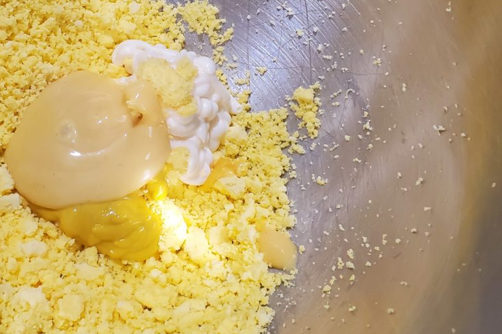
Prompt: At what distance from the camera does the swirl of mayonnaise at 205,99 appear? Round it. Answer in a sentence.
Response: I'd say 25 cm.

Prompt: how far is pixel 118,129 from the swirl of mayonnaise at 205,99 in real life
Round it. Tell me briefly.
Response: Just about 3 cm.

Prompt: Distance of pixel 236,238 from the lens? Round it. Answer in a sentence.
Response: I'd say 25 cm.

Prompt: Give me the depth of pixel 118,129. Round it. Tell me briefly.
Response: Depth: 25 cm.

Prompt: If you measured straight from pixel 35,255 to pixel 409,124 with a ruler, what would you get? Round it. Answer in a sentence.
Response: The distance is about 11 cm.

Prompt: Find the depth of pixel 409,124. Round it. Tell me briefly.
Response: 25 cm or so.

